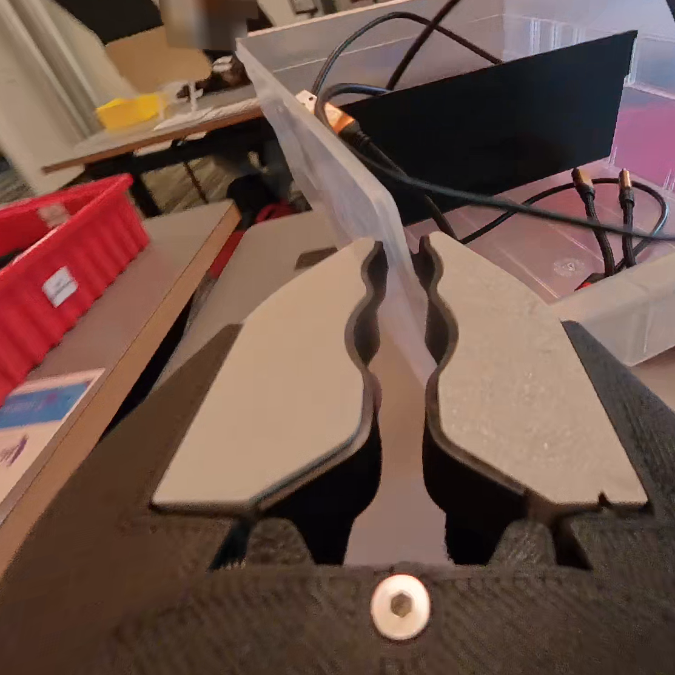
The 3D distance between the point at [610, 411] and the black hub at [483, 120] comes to 0.199 m.
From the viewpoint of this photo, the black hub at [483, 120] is 0.227 m away.
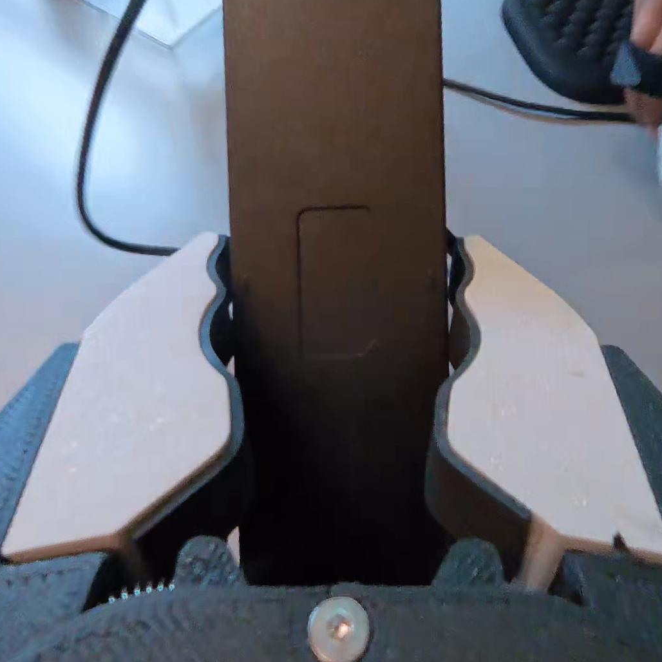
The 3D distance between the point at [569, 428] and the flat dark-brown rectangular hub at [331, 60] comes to 0.082 m.
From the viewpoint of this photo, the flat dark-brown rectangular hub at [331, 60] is 0.102 m away.
